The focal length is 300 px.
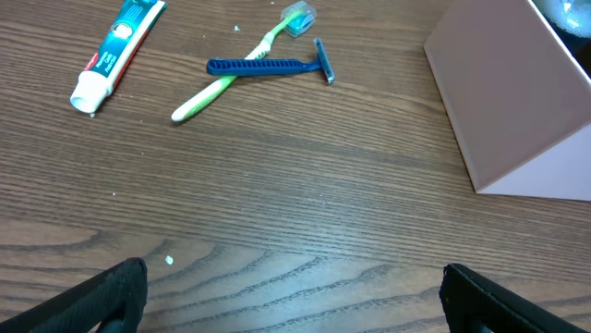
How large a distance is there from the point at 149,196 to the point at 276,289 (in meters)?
0.100

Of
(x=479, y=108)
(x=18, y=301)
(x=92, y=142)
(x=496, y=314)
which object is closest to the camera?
(x=496, y=314)

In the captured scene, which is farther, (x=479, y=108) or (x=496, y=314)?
(x=479, y=108)

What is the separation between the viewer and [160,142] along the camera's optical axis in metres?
0.213

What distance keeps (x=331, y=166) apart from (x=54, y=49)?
0.784 ft

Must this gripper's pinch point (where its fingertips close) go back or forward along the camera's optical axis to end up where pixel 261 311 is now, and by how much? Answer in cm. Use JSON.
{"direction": "forward", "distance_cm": 7.6}

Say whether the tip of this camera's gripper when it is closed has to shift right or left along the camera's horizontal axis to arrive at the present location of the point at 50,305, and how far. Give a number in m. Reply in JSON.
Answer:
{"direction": "left", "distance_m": 0.052}

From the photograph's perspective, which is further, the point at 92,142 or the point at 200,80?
the point at 200,80

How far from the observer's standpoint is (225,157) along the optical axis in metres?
0.217

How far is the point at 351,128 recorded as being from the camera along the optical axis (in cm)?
25.4

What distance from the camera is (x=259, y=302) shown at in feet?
0.570

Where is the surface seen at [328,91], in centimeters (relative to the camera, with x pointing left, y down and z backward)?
(-2.8, -6.9, -27.2)

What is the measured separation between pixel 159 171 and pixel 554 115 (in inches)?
10.00

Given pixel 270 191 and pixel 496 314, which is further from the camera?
pixel 270 191

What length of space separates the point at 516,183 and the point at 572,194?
60 millimetres

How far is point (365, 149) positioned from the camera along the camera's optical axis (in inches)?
9.66

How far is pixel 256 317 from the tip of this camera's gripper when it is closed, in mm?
93

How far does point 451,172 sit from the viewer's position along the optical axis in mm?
251

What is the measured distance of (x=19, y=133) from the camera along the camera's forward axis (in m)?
0.196

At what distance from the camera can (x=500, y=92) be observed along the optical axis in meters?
0.222

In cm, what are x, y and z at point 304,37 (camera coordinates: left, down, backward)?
(-0.7, -13.2, -30.5)

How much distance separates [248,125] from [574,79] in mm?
207

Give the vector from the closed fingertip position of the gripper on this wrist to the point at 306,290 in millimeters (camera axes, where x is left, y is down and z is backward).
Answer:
(-6, 41, -86)

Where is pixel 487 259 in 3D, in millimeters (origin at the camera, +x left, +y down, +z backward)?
(-138, 67, -216)

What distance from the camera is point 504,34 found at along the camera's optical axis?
0.716ft

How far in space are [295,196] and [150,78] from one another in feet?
0.497

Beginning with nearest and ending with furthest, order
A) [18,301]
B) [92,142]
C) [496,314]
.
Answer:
[496,314] < [18,301] < [92,142]
